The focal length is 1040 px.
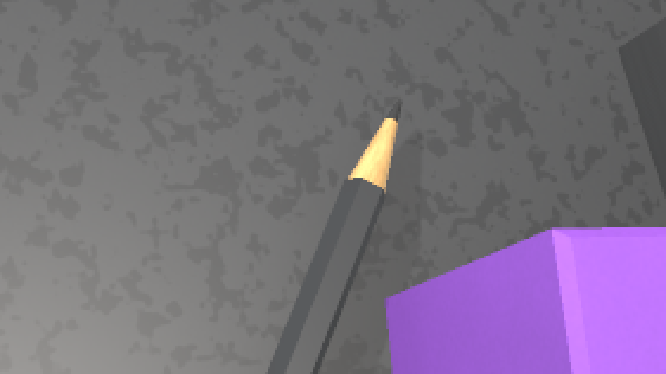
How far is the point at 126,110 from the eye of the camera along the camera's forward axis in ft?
0.501

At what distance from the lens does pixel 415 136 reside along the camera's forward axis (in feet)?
0.554

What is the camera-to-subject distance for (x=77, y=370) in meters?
0.140

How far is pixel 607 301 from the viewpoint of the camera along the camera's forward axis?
0.114m

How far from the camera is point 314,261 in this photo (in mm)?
152

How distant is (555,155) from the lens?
6.98 inches

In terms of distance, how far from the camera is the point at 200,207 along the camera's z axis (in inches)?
6.01
